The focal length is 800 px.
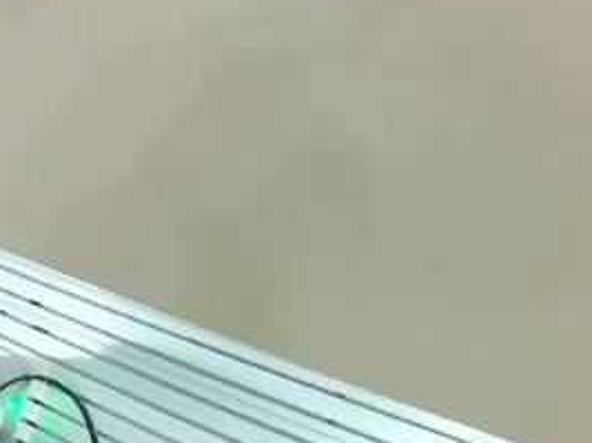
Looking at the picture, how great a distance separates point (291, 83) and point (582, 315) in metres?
0.371

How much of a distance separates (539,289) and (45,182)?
0.578 metres

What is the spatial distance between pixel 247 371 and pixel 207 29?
1.262 feet

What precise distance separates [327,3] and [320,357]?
0.367 metres

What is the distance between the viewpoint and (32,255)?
893 millimetres

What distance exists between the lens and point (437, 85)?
0.740 meters

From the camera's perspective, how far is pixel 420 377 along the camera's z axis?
2.179 feet

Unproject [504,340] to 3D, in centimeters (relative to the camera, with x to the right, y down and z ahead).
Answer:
(17.2, 9.7, 64.4)

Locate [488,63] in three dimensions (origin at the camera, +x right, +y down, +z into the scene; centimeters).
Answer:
(17.7, -15.0, 72.4)

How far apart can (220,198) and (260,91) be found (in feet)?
0.387

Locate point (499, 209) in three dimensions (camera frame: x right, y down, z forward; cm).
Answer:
(17.5, -1.2, 67.9)

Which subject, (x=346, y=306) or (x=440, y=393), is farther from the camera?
(x=346, y=306)

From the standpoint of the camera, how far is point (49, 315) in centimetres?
104.6

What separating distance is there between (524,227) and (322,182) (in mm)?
197

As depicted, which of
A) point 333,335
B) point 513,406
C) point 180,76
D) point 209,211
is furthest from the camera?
point 180,76

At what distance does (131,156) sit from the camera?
34.25 inches

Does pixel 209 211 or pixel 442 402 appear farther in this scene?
pixel 209 211

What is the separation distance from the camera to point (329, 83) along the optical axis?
2.593 feet

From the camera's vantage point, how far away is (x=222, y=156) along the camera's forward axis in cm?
81.7

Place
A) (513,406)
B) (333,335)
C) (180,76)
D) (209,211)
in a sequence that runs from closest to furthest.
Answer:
1. (513,406)
2. (333,335)
3. (209,211)
4. (180,76)

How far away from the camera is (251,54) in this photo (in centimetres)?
84.2

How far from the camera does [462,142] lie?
2.336 feet

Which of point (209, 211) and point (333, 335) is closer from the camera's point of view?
point (333, 335)
